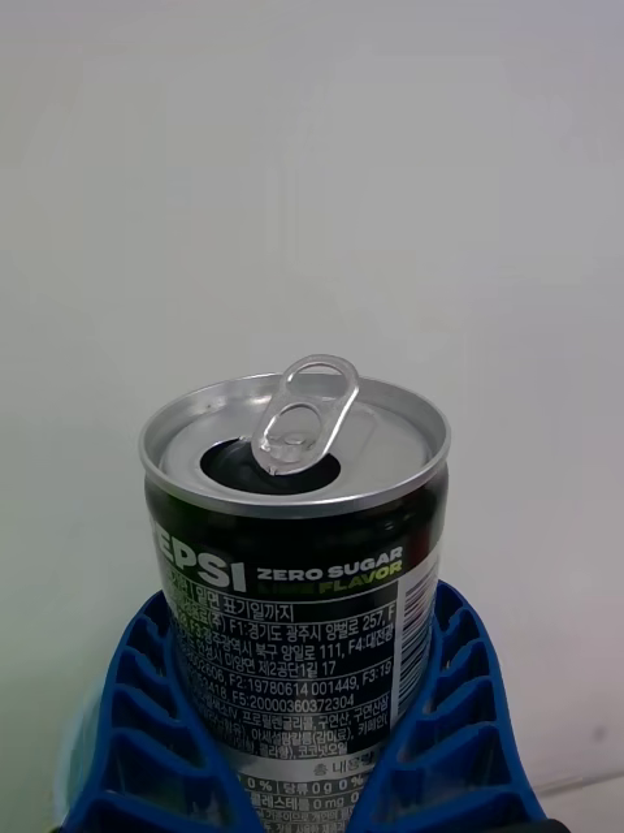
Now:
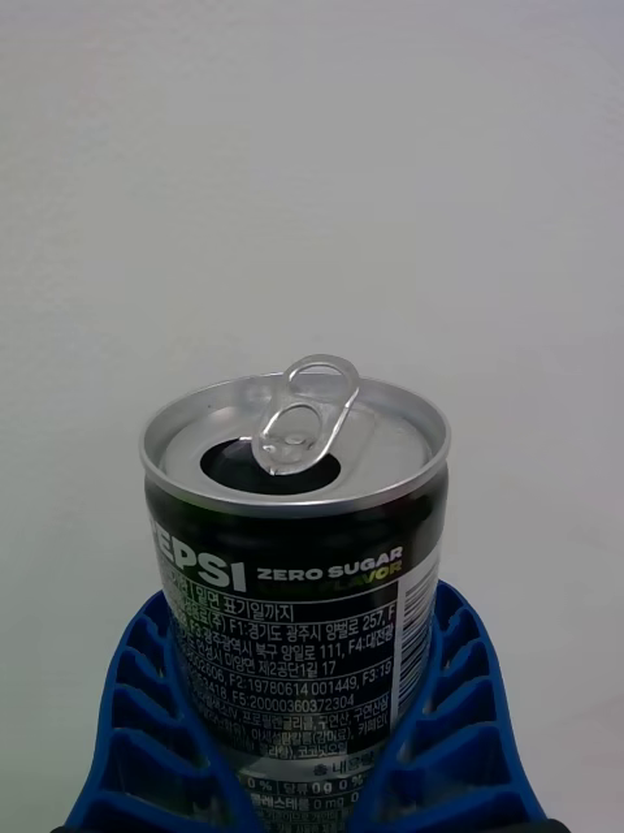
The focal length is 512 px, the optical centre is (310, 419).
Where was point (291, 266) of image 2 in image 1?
[309, 282]
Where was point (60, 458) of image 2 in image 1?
[119, 390]
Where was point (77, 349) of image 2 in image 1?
[153, 311]
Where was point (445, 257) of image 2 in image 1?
[407, 295]
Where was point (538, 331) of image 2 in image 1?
[459, 355]
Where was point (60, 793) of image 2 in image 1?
[43, 683]
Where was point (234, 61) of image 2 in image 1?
[298, 147]
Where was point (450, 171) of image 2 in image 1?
[417, 241]
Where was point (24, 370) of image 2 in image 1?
[111, 320]
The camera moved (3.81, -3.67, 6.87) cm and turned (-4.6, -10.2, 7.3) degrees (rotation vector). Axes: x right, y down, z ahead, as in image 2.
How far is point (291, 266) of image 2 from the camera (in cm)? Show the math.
In image 1: (309, 282)
Lens distortion: small
Corrected for the turn = (309, 282) rotated by (4.6, 10.2, -7.3) degrees = (381, 230)
Shift in x = 381 − 291 = 90 px
Pixels from centre = 381 − 310 = 71 px
Depth = (focal length × move right − pixels from centre × move ahead) ÷ shift = (512 × 3.81 − 71 × 6.87) ÷ 90 = (1950.72 − 487.77) ÷ 90 = 1462.95 ÷ 90 = 16.3 cm
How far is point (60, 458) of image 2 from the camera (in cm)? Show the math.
In image 1: (119, 390)
Lens distortion: small
Corrected for the turn = (119, 390) rotated by (4.6, 10.2, -7.3) degrees = (212, 369)
Shift in x = 212 − 60 = 152 px
Pixels from centre = 212 − 310 = -98 px
Depth = (focal length × move right − pixels from centre × move ahead) ÷ shift = (512 × 3.81 − (-98) × 6.87) ÷ 152 = (1950.72 − (-673.26)) ÷ 152 = 2623.98 ÷ 152 = 17.3 cm
